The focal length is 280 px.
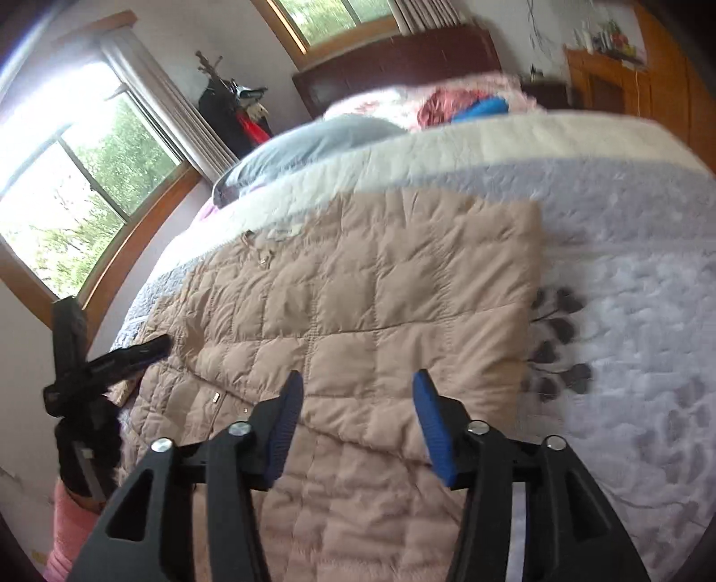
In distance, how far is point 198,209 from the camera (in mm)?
1584

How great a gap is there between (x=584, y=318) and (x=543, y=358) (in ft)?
0.154

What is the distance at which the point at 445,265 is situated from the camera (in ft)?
0.643

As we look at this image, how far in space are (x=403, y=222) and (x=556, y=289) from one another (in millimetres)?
149

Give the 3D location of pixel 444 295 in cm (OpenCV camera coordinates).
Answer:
(6.0, -0.5, 18.2)

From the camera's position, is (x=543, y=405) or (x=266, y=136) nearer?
(x=543, y=405)

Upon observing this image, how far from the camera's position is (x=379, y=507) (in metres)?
0.122

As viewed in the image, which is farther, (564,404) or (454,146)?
(454,146)

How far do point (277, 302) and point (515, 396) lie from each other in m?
0.226

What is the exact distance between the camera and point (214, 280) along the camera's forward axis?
36.2cm

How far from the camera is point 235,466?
0.189ft

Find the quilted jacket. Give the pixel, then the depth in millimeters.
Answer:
[358,305], 217 millimeters

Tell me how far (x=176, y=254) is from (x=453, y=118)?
125.6 centimetres

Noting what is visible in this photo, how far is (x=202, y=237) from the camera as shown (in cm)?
60.5

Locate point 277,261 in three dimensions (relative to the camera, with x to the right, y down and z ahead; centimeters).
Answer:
(-9.5, -4.9, 31.2)

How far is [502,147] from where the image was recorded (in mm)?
293

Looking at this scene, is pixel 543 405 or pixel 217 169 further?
pixel 217 169

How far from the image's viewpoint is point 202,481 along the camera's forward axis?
0.060m
